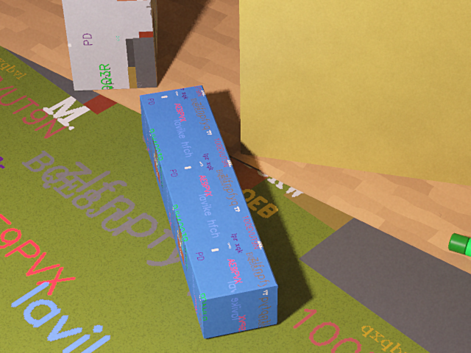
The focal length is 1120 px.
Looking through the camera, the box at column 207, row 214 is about 66.7 cm away.
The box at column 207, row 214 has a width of 5.1 cm.
